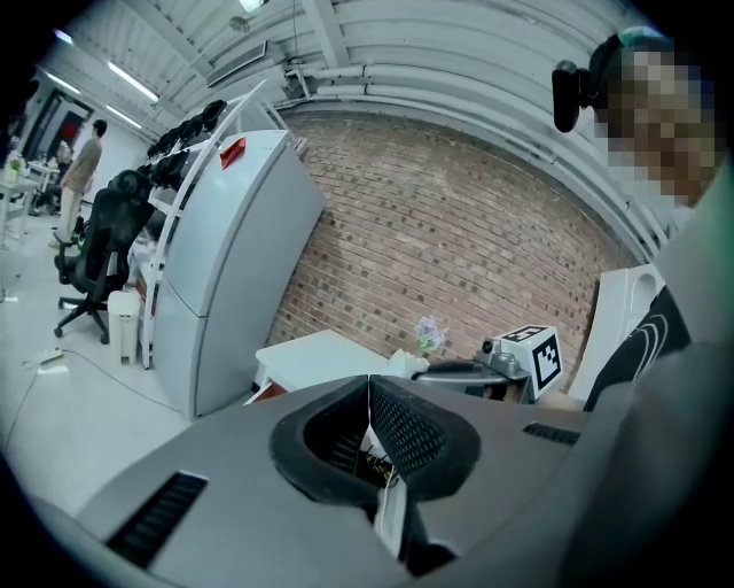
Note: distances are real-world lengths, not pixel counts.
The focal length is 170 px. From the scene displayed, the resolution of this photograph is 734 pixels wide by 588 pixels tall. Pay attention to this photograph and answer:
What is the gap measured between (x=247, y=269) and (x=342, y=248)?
0.598 metres

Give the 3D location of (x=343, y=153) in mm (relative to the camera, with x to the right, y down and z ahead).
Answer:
(-197, -1150, 1197)

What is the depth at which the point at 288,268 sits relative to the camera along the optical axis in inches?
40.82

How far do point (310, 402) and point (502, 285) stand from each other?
124.2 centimetres

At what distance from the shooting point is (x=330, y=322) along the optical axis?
3.622 ft

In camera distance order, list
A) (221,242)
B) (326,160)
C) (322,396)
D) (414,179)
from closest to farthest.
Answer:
(322,396)
(221,242)
(414,179)
(326,160)

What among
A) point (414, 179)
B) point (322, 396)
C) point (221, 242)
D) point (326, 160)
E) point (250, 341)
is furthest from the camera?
point (326, 160)

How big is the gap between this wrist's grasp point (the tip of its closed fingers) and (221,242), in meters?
0.765

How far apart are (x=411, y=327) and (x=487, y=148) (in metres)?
1.571

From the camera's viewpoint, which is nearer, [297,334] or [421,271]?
[421,271]

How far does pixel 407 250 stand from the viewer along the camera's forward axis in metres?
1.055

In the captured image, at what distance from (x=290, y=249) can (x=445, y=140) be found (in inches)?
57.75

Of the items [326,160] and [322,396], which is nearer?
[322,396]

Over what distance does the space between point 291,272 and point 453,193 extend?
48.43 inches

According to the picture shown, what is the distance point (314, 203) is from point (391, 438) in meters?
1.163

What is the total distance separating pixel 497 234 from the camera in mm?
961

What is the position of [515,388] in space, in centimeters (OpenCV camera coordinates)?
(17.8, 11.6, 15.5)

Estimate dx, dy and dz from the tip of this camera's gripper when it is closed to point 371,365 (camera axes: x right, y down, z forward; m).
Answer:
(0.010, 0.312, 0.716)

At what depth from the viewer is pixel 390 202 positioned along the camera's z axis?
1.097 metres

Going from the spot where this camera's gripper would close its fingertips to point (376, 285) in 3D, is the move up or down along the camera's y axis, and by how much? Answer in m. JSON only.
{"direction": "up", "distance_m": 0.099}

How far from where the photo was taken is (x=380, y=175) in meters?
1.126

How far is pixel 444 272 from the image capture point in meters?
1.008

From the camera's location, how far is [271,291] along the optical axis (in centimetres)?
97.0

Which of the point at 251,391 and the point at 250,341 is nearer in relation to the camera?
the point at 250,341

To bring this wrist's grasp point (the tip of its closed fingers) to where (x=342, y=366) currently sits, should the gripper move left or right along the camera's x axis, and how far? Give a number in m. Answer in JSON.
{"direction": "left", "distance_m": 0.113}

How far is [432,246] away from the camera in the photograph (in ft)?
3.382

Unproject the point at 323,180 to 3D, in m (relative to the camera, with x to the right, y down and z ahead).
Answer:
(-0.340, -0.877, 1.201)
